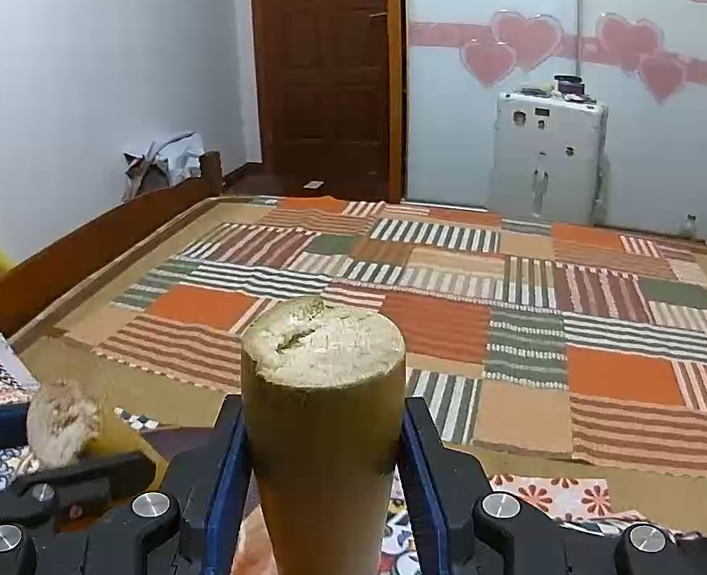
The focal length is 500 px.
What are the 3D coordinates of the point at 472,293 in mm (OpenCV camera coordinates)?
(210, 10, 861)

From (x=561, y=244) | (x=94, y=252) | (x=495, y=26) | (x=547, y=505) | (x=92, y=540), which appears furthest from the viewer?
(x=495, y=26)

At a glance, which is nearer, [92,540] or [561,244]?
[92,540]

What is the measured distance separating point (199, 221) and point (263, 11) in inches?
73.02

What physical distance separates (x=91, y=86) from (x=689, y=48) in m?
2.299

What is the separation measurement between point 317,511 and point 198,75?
2.523 metres

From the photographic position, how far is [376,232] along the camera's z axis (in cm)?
111.2

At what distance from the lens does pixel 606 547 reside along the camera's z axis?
0.069 metres

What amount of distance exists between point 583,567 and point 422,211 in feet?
3.951

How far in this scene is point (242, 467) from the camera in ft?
0.319

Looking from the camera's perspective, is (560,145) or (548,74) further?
(548,74)

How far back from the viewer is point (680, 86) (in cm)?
153.6

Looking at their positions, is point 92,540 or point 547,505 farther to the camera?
point 547,505

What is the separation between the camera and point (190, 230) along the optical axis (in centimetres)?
115.9

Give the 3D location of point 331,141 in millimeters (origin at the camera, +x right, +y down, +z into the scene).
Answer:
(-117, -812, 2704)

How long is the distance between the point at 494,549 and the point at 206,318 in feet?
2.535

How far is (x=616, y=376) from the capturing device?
0.640 meters

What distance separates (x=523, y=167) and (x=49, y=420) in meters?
1.646

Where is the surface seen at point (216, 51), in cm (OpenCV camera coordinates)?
(-70.9, -125.8, 236.2)

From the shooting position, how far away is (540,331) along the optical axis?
2.462ft

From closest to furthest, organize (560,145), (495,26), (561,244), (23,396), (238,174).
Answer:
(23,396), (561,244), (560,145), (495,26), (238,174)

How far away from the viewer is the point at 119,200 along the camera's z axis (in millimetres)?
1816

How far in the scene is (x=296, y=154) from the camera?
2.802 metres
